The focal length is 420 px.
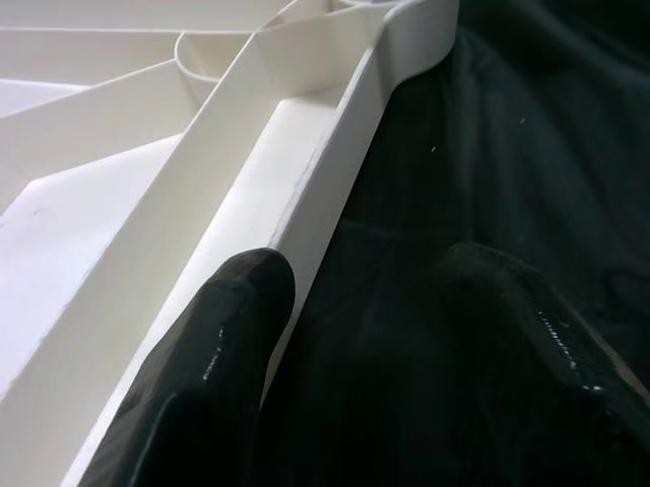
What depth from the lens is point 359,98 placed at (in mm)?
156

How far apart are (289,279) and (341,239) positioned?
0.052 meters

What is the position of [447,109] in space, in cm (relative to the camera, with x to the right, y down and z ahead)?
(5.2, -5.9, 17.9)

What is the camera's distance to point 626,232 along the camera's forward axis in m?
0.127

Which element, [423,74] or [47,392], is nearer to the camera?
[47,392]

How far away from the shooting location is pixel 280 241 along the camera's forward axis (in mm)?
113

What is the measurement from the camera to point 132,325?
5.32 inches

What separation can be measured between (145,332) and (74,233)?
3.16 inches

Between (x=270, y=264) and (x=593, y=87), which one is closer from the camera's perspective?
(x=270, y=264)

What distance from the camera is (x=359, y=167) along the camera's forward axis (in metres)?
0.162

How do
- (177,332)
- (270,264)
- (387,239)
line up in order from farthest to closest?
1. (387,239)
2. (270,264)
3. (177,332)

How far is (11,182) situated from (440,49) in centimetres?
22.3

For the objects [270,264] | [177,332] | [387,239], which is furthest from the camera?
[387,239]

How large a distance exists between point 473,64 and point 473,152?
61 mm

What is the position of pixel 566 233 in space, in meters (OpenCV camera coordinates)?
(0.077, -0.003, 0.132)

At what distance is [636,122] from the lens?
15.0 centimetres

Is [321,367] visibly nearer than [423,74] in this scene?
Yes

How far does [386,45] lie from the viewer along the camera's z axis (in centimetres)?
16.9

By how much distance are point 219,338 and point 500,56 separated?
0.636 feet

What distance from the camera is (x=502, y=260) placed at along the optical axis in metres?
0.081

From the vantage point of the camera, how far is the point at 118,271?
13.4 cm

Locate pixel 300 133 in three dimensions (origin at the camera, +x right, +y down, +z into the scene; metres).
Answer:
(-0.012, -0.050, 0.184)

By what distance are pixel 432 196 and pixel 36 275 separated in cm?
17.0
